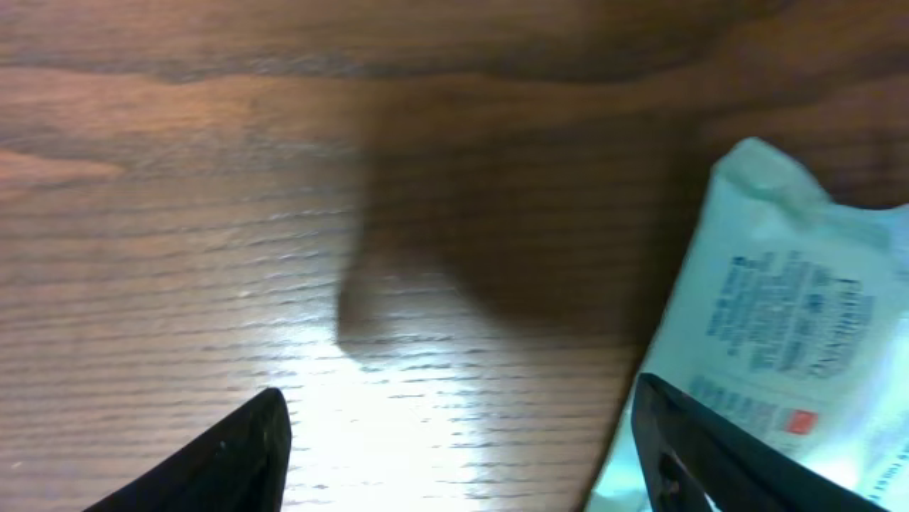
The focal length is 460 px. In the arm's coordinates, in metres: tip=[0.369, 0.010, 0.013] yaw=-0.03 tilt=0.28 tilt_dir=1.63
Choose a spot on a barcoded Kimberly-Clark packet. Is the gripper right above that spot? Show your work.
Barcoded Kimberly-Clark packet: at (781, 343)
Going straight down, the gripper lands at: (452, 375)
Error right in the image: about 0.074 m
Error up in the image: about 0.014 m
Image right, in the arm's axes = (cos(yaw), sin(yaw)) = (cos(-0.03), sin(-0.03)) = (1.000, -0.030)
Image up, in the arm's axes = (-sin(yaw), cos(yaw)) = (0.030, 1.000)
Move = error right * image right + error up * image up = 0.074 * (1.000, -0.030) + 0.014 * (0.030, 1.000) = (0.074, 0.012) m
Goal = tip + move = (0.369, 0.010) + (0.074, 0.012) = (0.443, 0.022) m
Distance to move = sqrt(0.074^2 + 0.012^2) = 0.075 m
Lined up (within 0.02 m)? 0.075 >= 0.02, so no
